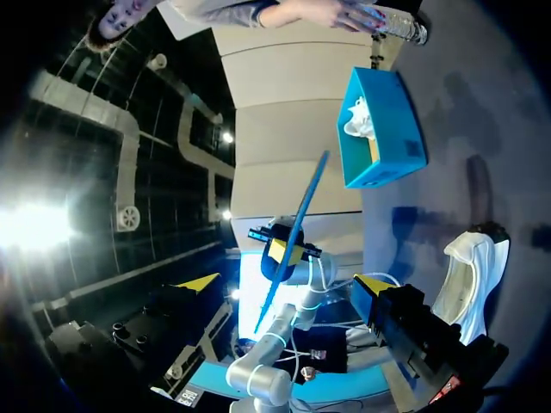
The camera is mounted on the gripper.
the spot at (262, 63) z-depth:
1.5 metres
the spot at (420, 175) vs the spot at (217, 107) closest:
the spot at (420, 175)
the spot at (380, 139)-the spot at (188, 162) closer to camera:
the spot at (380, 139)
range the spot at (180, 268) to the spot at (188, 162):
2.8 metres
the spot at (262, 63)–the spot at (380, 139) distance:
2.0 metres
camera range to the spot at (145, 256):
3.0 metres
